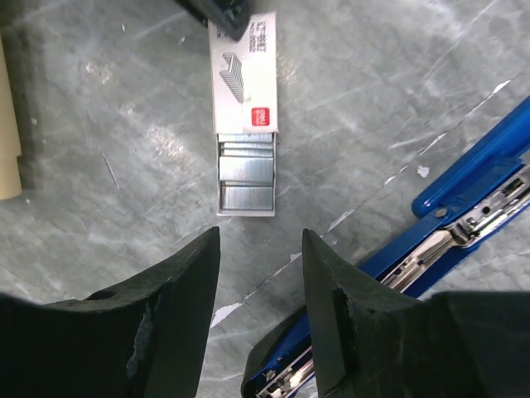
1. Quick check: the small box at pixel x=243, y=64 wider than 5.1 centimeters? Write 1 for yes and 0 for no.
0
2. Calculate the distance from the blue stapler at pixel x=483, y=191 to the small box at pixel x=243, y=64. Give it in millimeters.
127
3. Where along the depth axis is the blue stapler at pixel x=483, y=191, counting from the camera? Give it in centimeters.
15.0
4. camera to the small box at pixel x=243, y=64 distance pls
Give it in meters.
0.153
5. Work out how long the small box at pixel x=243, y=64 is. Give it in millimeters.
89
